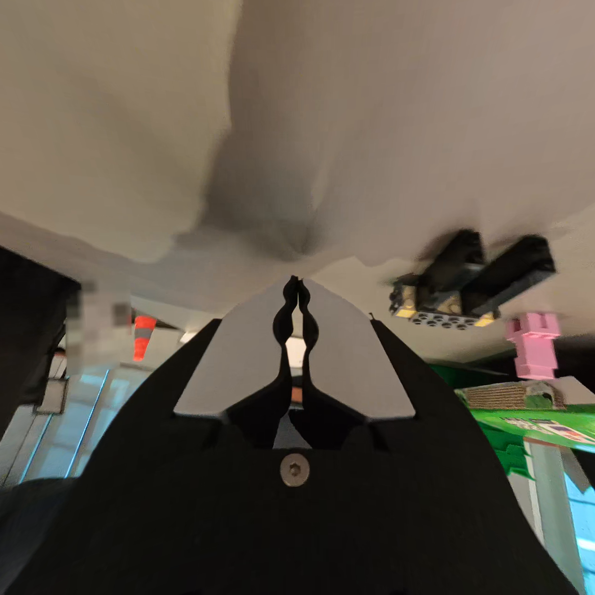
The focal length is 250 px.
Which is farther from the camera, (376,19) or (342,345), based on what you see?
(342,345)

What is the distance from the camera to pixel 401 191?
8.7cm

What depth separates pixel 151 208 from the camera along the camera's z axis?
12.0cm

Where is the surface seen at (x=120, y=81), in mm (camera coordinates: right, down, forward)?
(-48, -58, 67)

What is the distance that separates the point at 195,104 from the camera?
0.230 ft

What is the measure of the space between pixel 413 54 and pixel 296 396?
1.894 feet

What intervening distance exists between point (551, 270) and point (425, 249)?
4.3 centimetres

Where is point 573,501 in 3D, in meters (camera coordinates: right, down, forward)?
(3.404, 2.521, 3.079)

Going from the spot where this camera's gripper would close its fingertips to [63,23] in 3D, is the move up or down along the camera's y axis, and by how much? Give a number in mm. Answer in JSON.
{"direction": "up", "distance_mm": 53}

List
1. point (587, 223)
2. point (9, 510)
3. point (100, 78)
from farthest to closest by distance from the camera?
point (9, 510) → point (587, 223) → point (100, 78)

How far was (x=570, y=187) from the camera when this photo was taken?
0.07 meters

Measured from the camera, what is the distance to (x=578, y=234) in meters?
0.09

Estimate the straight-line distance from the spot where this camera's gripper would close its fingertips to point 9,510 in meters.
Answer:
0.25

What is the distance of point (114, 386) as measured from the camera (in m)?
3.85

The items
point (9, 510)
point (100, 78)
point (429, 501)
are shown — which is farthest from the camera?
point (9, 510)

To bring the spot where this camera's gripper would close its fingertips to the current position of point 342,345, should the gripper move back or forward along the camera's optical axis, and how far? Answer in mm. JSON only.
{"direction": "back", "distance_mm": 59}

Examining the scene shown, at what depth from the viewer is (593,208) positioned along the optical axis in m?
0.08

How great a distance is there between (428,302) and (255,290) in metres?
0.13

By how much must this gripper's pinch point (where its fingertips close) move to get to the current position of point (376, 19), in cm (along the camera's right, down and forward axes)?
(1.5, -4.5, -9.5)

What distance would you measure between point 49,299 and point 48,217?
328 millimetres

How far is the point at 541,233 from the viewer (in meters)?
0.10

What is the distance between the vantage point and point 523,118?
0.06 meters

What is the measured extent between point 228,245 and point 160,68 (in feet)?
0.27

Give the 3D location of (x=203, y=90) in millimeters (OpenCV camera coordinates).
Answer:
(-25, -55, 66)

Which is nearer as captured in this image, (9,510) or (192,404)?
(192,404)

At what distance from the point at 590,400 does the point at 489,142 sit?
198 millimetres
